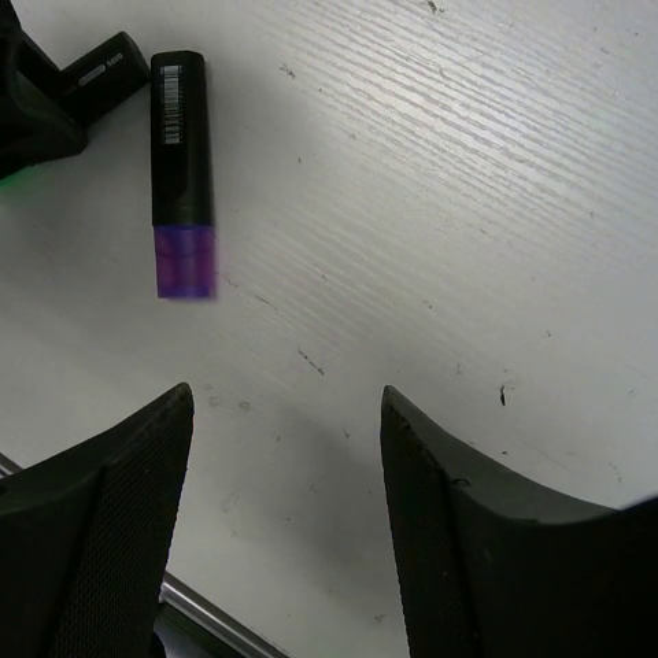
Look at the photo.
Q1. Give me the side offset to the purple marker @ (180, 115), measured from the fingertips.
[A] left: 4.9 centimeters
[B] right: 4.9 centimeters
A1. A

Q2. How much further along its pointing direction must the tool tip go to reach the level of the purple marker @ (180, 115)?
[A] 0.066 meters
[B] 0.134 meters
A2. B

